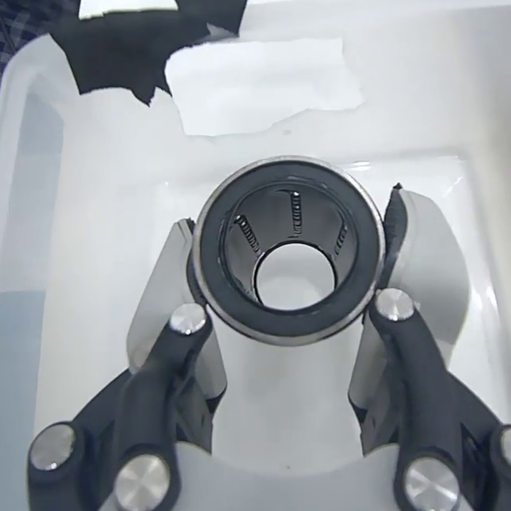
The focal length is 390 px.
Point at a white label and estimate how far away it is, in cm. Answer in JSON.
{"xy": [267, 86], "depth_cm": 14.8}
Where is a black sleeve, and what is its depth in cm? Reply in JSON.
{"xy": [288, 263], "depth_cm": 19.7}
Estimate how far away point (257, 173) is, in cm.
11.0
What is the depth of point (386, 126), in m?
0.182
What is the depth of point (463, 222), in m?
0.195
